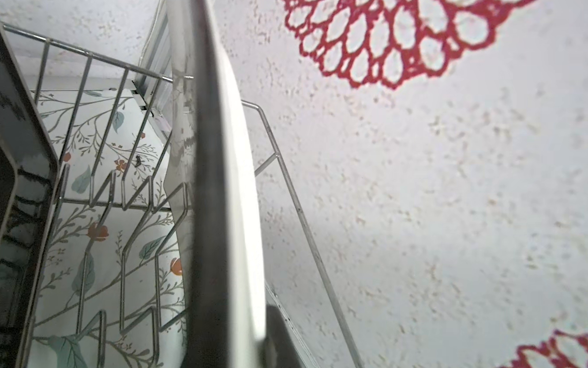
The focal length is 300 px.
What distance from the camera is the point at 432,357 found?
0.303m

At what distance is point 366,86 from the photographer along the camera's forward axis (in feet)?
0.906

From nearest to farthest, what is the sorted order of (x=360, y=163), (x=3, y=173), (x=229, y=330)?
(x=229, y=330)
(x=3, y=173)
(x=360, y=163)

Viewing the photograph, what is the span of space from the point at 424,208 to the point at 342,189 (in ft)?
0.235

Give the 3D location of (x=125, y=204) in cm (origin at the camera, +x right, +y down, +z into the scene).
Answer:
(-16.0, 1.9, 26.0)

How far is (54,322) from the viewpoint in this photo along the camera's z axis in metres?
0.183

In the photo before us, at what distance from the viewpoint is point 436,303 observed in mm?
291

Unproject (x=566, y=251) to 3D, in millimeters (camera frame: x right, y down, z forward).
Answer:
(178, 40, 239)

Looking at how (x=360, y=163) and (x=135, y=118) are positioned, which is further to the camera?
(x=135, y=118)

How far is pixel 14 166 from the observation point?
119mm

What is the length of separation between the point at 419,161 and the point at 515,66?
86 millimetres

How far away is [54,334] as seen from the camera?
0.180 metres

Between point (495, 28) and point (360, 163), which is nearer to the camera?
point (495, 28)

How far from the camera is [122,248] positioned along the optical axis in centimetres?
23.8

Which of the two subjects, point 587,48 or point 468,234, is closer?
point 587,48

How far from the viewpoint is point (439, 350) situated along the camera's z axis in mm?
298

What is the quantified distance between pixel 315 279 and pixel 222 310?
29.8cm

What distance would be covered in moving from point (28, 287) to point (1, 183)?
0.175ft

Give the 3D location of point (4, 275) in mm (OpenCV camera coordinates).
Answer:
(-126, 38, 113)

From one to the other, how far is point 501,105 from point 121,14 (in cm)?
38.7

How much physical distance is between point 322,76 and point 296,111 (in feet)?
0.141

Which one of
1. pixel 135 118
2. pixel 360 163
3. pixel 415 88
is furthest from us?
pixel 135 118

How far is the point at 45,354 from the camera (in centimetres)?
17.2
